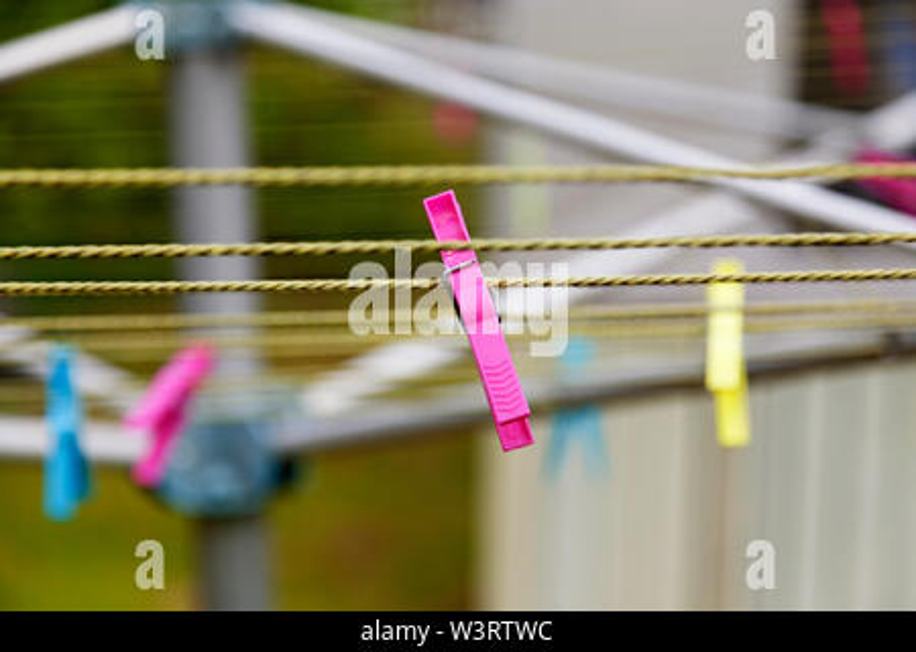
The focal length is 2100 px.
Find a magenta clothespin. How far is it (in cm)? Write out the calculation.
Position in the image: (481, 324)
Endpoints: (438, 196), (520, 447)
Apparent size = √((520 - 438)² + (447 - 196)²) = 264 px
Real size ≈ 8.6 cm
Distance = focal length × real size / apparent size = 2100 × 8.6 / 264 = 68.4 cm
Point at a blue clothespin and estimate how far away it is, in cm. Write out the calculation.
Position in the image: (64, 441)
Endpoints: (62, 345), (66, 518)
Apparent size = √((66 - 62)² + (518 - 345)²) = 173 px
Real size ≈ 6.8 cm
Distance = focal length × real size / apparent size = 2100 × 6.8 / 173 = 82.5 cm
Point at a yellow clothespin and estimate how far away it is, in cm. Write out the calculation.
Position in the image: (727, 357)
Endpoints: (723, 261), (731, 447)
Apparent size = √((731 - 723)² + (447 - 261)²) = 186 px
Real size ≈ 6.7 cm
Distance = focal length × real size / apparent size = 2100 × 6.7 / 186 = 75.6 cm
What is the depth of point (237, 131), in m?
0.965
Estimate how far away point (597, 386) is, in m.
1.000
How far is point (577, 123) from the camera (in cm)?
92.1
